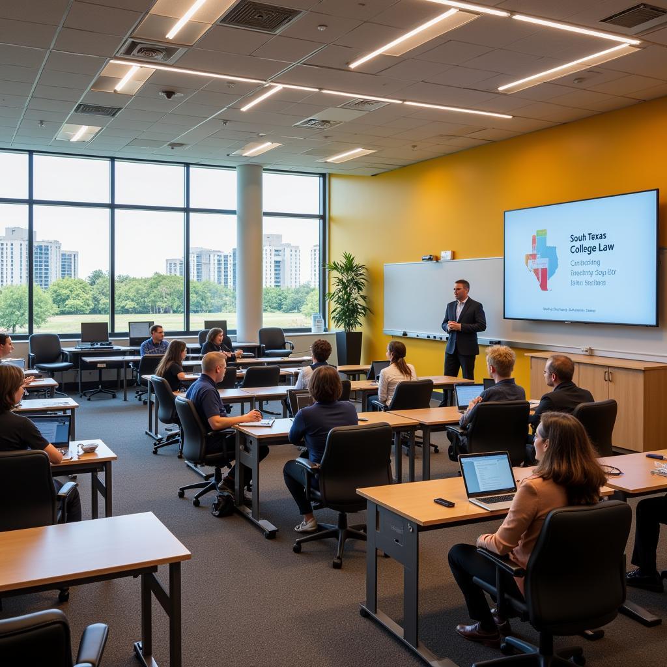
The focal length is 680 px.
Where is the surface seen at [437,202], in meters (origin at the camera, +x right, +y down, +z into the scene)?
(1.63, -2.05, 10.58)

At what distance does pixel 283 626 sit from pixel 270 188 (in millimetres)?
10456

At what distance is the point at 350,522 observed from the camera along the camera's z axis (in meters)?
4.85

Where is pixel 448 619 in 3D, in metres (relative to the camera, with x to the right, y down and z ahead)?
(0.59, 1.45, 3.44)

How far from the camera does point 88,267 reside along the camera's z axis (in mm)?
11578

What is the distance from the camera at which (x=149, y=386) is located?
7.69 meters

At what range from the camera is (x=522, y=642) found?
9.86 feet

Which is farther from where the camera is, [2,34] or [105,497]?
[2,34]

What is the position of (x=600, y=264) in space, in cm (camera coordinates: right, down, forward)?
(300, -77, 757)

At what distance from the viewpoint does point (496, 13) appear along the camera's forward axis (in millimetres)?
5016

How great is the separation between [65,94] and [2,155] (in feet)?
13.2

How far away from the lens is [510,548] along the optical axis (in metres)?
2.70

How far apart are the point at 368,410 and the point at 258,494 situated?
3266 mm

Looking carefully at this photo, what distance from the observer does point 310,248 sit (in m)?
13.4

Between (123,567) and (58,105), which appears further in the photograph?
(58,105)

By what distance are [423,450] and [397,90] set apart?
389cm

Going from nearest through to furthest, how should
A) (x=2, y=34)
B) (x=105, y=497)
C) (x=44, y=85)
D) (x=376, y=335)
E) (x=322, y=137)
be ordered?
(x=105, y=497) → (x=2, y=34) → (x=44, y=85) → (x=322, y=137) → (x=376, y=335)

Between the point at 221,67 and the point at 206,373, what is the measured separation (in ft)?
10.3

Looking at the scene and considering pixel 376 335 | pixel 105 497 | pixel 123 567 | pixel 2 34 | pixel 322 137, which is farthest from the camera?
pixel 376 335

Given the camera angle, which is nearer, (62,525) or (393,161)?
(62,525)

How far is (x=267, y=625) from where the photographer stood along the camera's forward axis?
11.1 feet

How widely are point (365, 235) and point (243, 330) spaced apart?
2830 millimetres

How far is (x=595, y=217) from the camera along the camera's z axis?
763cm
